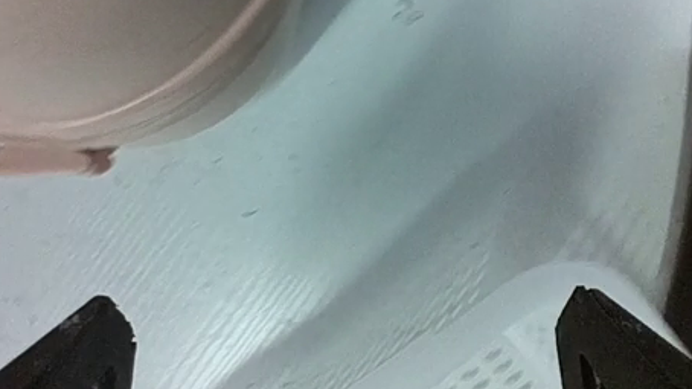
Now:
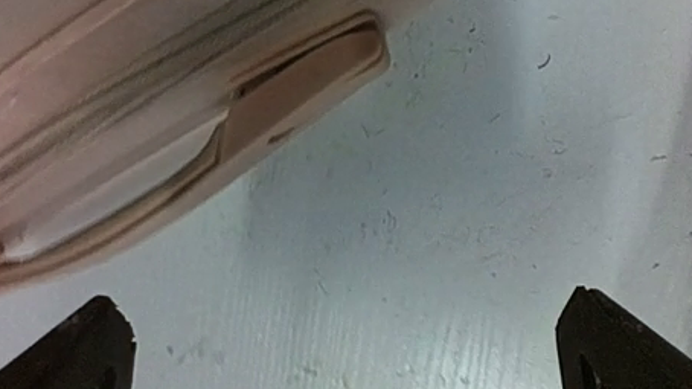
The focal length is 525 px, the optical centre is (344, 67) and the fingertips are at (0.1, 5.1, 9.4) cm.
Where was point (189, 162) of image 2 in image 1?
out of view
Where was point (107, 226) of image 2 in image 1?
out of view
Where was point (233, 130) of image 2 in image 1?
[3, 159]
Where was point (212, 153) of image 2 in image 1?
out of view
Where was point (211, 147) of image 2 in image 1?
out of view
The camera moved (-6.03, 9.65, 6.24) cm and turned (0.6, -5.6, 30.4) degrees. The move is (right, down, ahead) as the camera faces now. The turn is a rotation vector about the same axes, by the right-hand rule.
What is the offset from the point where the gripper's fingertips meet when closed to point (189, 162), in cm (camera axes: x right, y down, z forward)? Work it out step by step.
Match in image 1: out of view, so can't triangulate
Depth: about 14.7 cm
Right of the camera: about -4.5 cm
Down from the camera: about 2.8 cm
Offset = (right, down, depth) - fingertips = (-4.5, 2.8, 14.7) - (0.1, 5.1, 9.4) = (-4.6, -2.3, 5.3) cm
Would closing now pinch that exact spot? no
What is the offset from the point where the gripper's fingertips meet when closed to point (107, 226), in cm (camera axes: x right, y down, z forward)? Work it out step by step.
Match in image 1: out of view, so can't triangulate
Depth: about 15.0 cm
Right of the camera: about -7.5 cm
Down from the camera: about 5.0 cm
Offset = (right, down, depth) - fingertips = (-7.5, 5.0, 15.0) - (0.1, 5.1, 9.4) = (-7.6, -0.1, 5.6) cm
Would closing now pinch that exact spot? no
